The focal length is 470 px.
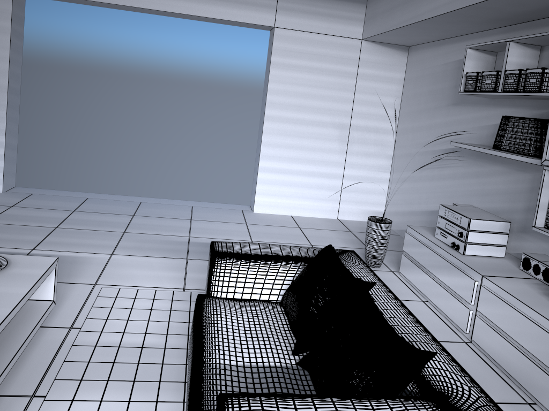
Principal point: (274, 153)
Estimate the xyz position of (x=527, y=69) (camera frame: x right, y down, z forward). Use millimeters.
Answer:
(1694, -561, 3160)

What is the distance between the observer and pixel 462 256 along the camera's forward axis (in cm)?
338

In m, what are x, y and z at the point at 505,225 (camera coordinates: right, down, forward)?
(1.66, 0.52, 3.40)

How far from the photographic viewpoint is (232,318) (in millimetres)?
2335

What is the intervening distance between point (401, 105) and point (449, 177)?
1504 mm

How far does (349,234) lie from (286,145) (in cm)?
129

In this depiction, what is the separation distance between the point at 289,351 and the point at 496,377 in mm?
1365

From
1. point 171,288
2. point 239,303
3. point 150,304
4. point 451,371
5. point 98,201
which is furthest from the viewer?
point 98,201

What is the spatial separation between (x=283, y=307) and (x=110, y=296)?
1.28 metres

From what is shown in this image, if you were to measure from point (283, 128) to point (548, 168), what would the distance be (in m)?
3.20

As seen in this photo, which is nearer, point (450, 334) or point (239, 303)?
point (239, 303)

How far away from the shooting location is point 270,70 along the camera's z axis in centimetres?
555

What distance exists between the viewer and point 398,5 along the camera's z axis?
15.3 ft

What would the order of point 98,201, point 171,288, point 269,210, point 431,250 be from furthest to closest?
point 269,210 > point 98,201 > point 431,250 > point 171,288

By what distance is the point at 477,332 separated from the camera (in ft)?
9.70

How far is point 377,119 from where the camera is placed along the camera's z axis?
5819 millimetres

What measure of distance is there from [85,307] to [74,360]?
1.92 feet

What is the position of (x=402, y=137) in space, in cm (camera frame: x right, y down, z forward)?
(154, -19, 570)

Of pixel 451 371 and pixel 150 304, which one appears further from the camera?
pixel 150 304

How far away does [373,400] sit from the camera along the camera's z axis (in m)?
1.42

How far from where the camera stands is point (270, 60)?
218 inches

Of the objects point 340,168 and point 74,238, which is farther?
point 340,168

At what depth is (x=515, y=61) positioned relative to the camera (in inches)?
135
